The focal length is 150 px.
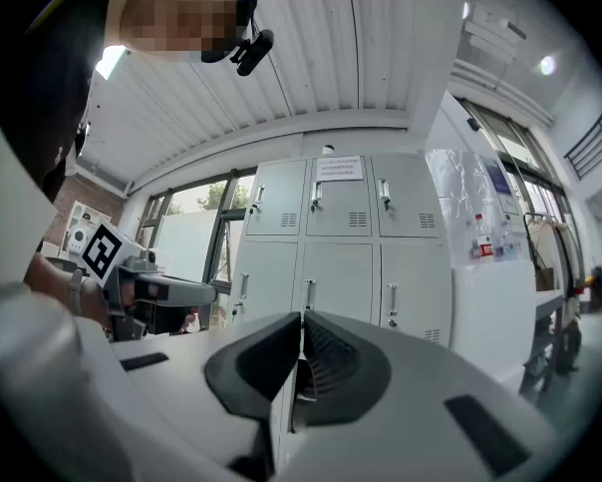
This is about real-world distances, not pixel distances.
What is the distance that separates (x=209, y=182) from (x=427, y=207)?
2799 mm

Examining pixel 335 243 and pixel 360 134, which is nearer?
pixel 335 243

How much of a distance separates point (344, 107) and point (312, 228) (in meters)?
1.645

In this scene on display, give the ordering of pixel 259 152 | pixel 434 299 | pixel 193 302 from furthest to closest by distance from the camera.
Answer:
pixel 259 152, pixel 434 299, pixel 193 302

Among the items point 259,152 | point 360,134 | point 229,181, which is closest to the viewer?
point 360,134

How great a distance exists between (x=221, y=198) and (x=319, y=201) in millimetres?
1760

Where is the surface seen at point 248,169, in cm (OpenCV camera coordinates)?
(-76.7, -105.2, 201.7)

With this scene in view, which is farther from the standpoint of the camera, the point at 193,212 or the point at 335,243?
the point at 193,212

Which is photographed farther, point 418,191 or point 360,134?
point 360,134

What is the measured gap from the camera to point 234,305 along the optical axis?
1.944 ft

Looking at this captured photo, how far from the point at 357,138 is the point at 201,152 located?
7.064 ft

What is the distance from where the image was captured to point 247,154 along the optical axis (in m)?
1.767

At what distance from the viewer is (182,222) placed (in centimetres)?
207.4

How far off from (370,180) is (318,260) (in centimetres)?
42.6

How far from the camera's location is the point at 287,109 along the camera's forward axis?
1.404 metres

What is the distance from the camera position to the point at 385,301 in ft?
1.505

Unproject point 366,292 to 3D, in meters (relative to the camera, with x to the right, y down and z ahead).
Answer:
(0.228, 0.182, 0.488)

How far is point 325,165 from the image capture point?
2.278 feet

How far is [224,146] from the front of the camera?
1740 millimetres

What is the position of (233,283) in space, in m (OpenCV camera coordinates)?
(-0.300, 0.192, 0.628)

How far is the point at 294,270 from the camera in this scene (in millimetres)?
578

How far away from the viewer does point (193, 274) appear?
169.4 centimetres

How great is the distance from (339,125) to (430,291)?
1697 mm
